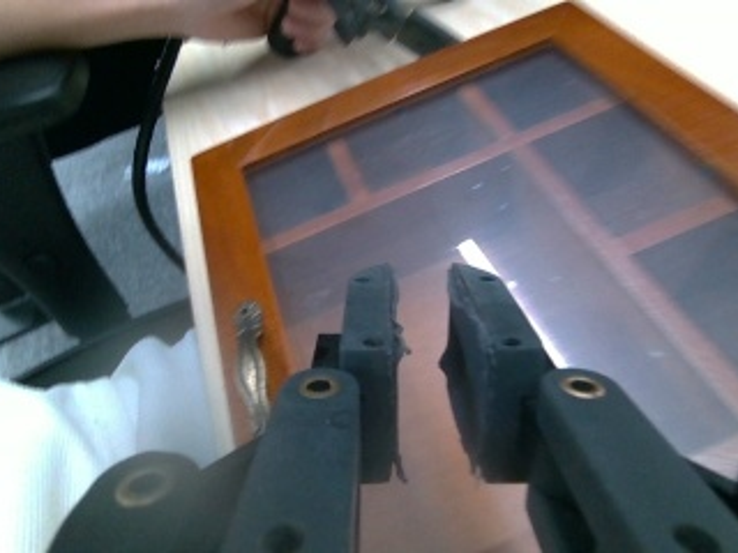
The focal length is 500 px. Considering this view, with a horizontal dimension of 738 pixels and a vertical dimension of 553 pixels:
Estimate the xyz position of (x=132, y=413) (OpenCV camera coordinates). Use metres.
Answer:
(-0.150, 0.087, 0.318)

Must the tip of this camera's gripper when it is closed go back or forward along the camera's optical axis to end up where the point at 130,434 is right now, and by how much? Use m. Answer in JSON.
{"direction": "forward", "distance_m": 0.193}

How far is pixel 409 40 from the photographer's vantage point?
0.306 meters

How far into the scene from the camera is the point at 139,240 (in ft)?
4.836

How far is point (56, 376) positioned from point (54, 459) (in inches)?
8.91

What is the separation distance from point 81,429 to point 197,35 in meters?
0.278

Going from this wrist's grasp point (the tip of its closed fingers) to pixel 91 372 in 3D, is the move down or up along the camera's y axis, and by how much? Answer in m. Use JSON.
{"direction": "down", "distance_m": 0.078}

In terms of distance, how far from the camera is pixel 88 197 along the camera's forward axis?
1.668 m

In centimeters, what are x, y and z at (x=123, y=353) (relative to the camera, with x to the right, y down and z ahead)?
(-22.2, 7.0, 45.4)

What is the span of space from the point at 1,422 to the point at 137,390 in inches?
2.98

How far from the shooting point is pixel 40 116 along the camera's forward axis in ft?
1.057

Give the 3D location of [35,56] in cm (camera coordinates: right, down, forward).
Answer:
(-22.7, -15.0, 34.2)

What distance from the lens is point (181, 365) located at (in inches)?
13.40

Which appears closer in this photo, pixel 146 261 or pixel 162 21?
pixel 162 21

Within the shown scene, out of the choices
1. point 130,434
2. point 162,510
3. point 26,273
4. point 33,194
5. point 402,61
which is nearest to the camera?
point 162,510

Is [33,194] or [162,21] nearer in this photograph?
[162,21]

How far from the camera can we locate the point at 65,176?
1.772m

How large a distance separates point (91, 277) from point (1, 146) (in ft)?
0.503

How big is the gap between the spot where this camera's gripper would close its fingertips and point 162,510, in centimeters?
6.9

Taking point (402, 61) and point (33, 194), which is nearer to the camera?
point (402, 61)

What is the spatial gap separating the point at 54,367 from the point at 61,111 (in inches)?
10.06

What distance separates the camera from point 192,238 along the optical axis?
296 mm

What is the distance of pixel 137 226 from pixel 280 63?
1.295m

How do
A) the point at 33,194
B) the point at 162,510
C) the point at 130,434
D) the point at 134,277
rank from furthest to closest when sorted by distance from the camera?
the point at 134,277 → the point at 33,194 → the point at 130,434 → the point at 162,510

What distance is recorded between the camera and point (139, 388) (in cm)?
33.6

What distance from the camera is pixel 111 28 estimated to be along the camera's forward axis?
0.341 m

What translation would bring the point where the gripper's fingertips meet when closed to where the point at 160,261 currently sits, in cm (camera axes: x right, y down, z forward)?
(-59.1, -5.0, 128.8)
